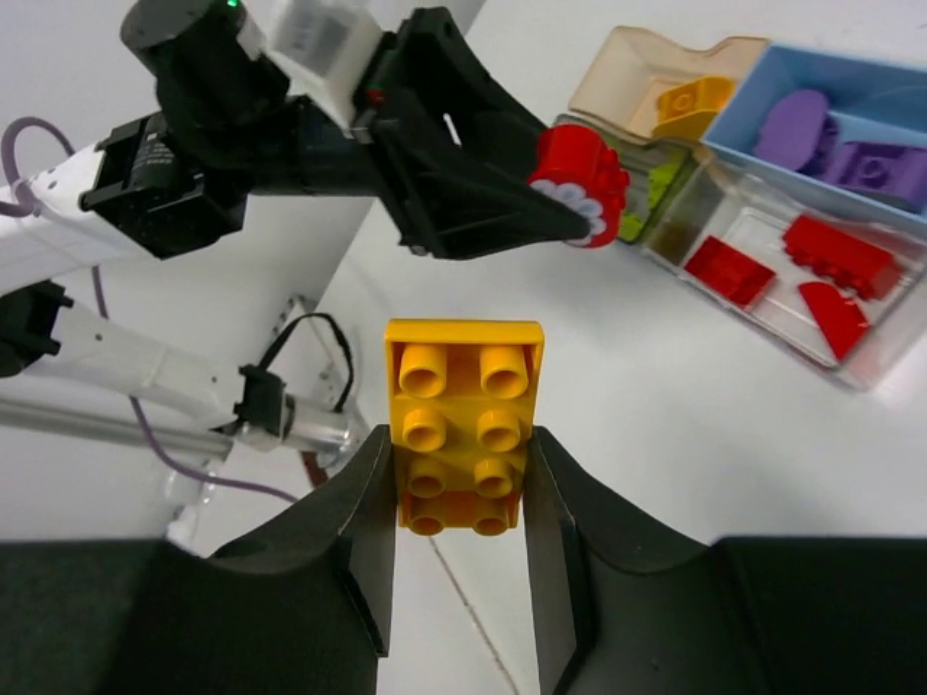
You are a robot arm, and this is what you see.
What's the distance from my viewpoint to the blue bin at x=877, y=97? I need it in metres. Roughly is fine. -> The camera is 0.35 metres from the blue bin at x=877, y=97.
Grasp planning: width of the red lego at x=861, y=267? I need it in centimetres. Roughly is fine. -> Just about 3 centimetres.
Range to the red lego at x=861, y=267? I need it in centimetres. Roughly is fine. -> 33 centimetres or so.
